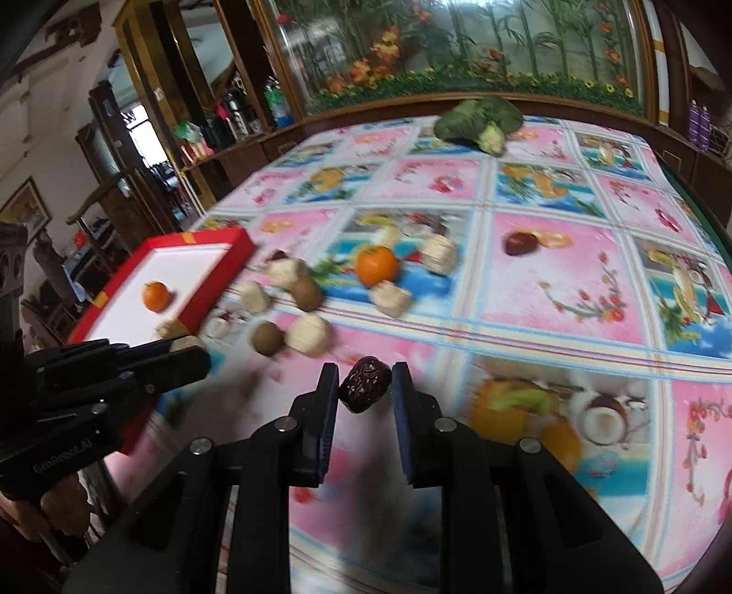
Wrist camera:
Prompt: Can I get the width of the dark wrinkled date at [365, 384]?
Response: Approximately 1.8cm

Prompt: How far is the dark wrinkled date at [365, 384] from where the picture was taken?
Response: Approximately 11.6cm

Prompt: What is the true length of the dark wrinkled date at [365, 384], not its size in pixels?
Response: Approximately 2.6cm

